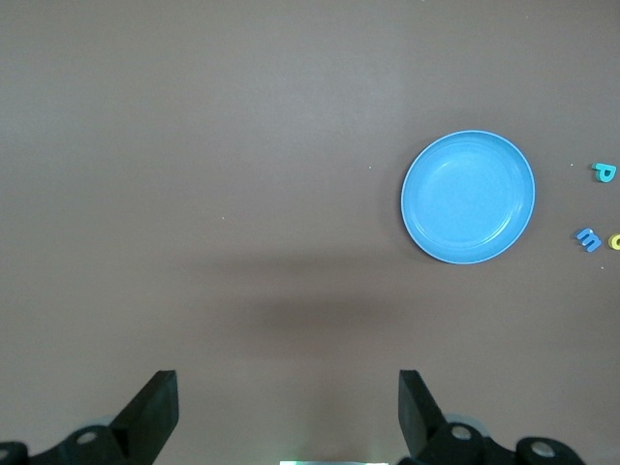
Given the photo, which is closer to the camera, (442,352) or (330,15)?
(330,15)

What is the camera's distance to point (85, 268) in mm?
599

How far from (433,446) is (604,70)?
654 mm

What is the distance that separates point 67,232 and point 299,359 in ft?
1.390

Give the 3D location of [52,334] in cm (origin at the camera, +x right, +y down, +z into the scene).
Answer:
(-43.3, 16.3, 61.9)

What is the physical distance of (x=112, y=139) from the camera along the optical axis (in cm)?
56.2

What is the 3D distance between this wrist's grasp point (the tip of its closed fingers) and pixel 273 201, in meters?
0.431

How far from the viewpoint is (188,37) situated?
53.5cm

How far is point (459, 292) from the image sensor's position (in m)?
0.600

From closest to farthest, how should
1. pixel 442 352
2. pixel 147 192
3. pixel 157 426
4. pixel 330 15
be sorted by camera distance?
pixel 157 426, pixel 330 15, pixel 147 192, pixel 442 352

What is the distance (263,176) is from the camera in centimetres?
57.0

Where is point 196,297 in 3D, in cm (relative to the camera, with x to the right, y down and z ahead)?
(-18.9, 9.9, 60.5)

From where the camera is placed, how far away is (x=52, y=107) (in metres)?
0.554

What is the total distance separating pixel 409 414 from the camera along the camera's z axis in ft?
0.433

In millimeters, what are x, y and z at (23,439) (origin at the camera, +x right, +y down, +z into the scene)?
(-504, 353, 651)

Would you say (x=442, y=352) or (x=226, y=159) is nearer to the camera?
(x=226, y=159)

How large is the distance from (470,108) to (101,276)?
2.060 ft

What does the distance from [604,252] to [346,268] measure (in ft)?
1.338

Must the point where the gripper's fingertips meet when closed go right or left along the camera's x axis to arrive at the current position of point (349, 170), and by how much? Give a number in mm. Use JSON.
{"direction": "right", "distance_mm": 65}

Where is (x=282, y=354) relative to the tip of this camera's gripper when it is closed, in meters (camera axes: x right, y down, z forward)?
(-0.040, 0.132, 0.457)

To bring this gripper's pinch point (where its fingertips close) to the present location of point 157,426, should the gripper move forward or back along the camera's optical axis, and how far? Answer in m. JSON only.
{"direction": "back", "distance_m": 0.034}

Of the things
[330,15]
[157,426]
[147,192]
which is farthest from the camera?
[147,192]

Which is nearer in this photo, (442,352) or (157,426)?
(157,426)

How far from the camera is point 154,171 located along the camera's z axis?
0.570 meters

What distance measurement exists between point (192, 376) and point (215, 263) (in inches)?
7.94

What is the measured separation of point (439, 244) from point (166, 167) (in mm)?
433

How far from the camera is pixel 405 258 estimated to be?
0.590m
